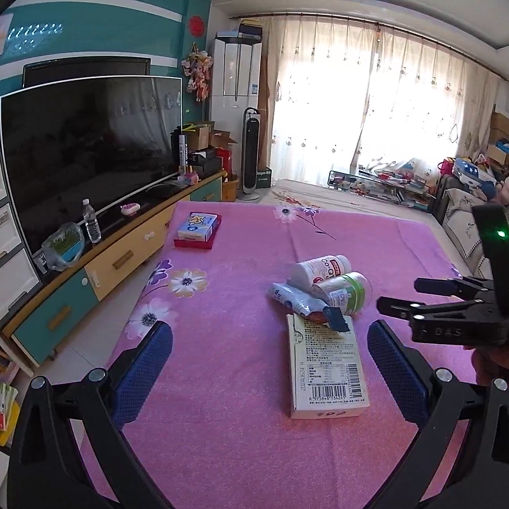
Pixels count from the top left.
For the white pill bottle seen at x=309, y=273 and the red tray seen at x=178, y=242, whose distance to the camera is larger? red tray
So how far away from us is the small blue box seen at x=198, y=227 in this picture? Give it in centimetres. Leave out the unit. 41.5
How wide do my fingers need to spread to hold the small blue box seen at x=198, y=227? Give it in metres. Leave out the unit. 0.058
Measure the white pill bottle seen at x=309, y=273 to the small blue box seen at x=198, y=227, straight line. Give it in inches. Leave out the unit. 8.6
